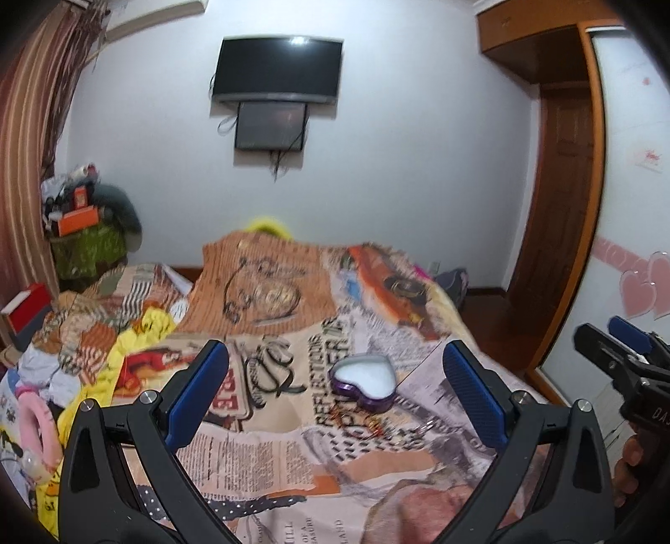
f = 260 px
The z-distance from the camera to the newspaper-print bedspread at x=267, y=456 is 0.228 m.
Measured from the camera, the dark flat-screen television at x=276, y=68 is 1.099 m away.
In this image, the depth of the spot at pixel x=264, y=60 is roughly 1.064 m.
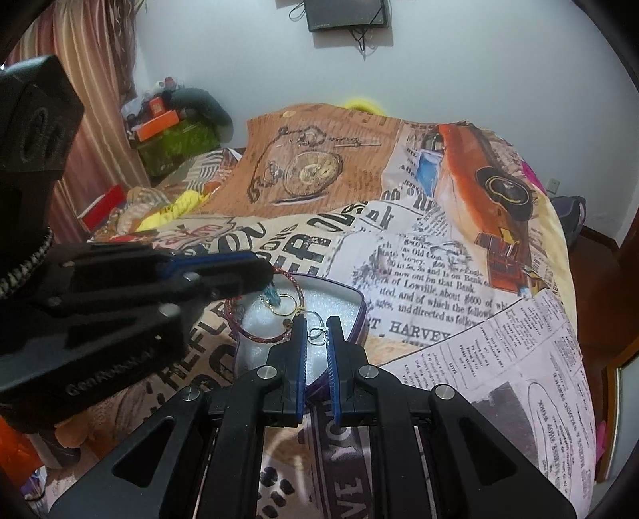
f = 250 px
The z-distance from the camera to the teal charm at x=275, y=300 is 0.180 m.
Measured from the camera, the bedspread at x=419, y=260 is 0.214 m away.
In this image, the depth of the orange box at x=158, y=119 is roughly 1.074 m.
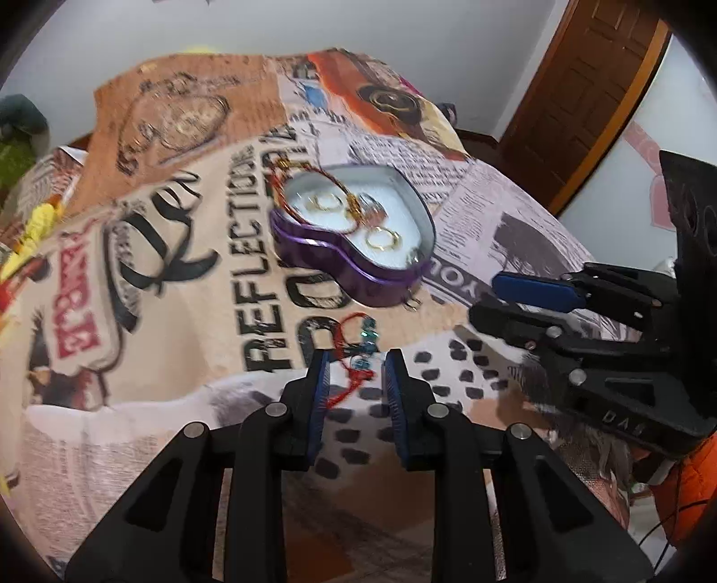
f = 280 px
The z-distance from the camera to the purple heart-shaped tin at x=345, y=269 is 0.150 m.
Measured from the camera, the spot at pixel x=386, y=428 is 0.109 m away.
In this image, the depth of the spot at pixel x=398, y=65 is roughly 1.145 m.
